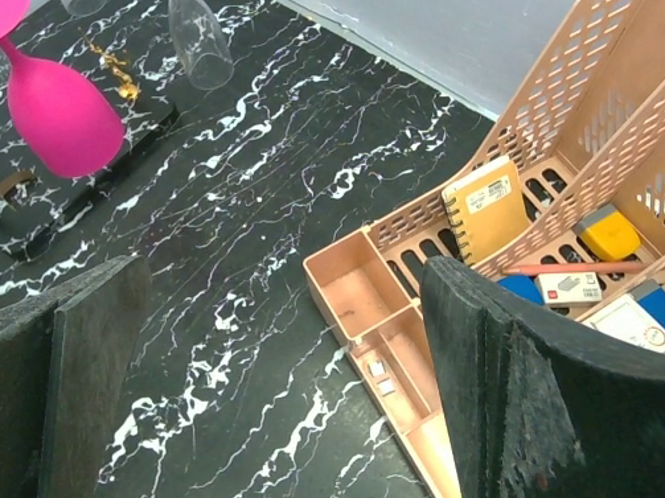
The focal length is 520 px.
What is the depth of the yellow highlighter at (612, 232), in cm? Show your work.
Real span ≈ 4.8 cm
Opposite edges: (591, 249), (627, 220)
Span in the image = √((627 − 591)² + (249 − 220)²) = 46 px
Distance from the camera = focal length × real span ÷ span in the image = 520 × 4.8 ÷ 46 = 54.3 cm
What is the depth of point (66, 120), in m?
0.44
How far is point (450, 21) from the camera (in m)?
0.60
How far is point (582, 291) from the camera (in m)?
0.50
